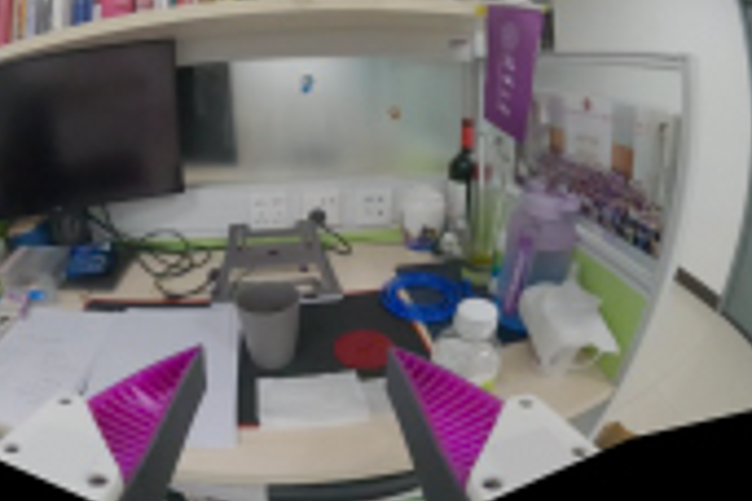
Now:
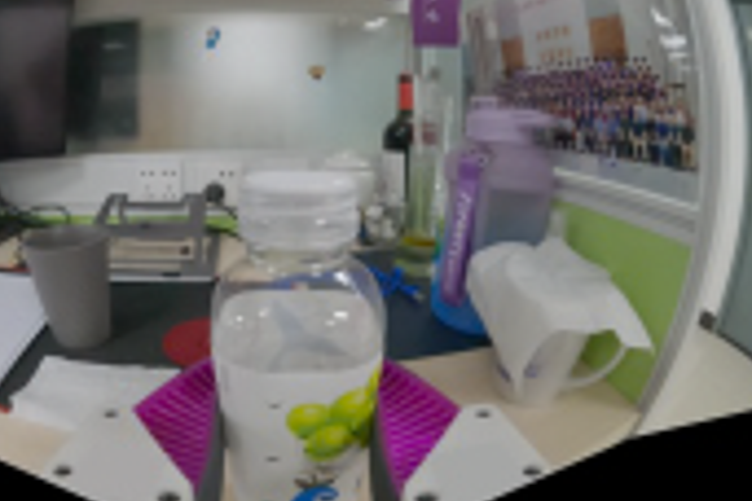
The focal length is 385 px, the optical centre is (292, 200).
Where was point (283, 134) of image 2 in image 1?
[368, 164]
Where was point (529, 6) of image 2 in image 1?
[574, 113]
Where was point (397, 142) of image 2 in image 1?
[460, 174]
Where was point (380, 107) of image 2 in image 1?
[445, 140]
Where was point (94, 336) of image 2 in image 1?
[288, 358]
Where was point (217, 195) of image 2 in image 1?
[320, 218]
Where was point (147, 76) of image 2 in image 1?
[250, 119]
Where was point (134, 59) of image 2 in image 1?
[236, 103]
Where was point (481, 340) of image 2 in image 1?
[525, 335]
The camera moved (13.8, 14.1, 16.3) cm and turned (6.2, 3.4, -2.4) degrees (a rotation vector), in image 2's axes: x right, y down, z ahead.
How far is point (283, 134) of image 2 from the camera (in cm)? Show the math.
In image 1: (368, 164)
Lens distortion: small
Without the rotation = (368, 164) rotated by (-6.2, -3.4, 2.4) degrees = (345, 209)
Shift in y = 209 − 134 = 75 px
Pixels from centre = 209 − 200 = 9 px
Depth = (focal length × move down − pixels from centre × move ahead) / shift = (385 × 14.1 − 9 × 16.3) / 75 = (5428.5 − 146.7) / 75 = 5281.8 / 75 = 70.4 cm
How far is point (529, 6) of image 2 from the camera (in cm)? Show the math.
In image 1: (574, 113)
Lens distortion: too large to triangulate
Estimated depth ≈ 30.4 cm
